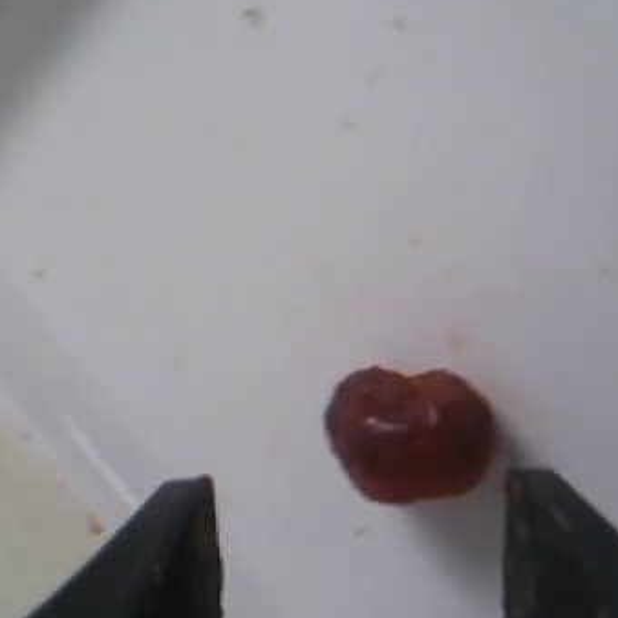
Operator: If this picture were projected onto a translucent screen, which side would the tray at (205, 159) be on for someone watching from behind it: right or left?
Robot: Right.
Operator: Rotate the picture 90 degrees anticlockwise: which edge, bottom or top, is the tray at (205, 159) now closer to?
Robot: Bottom.
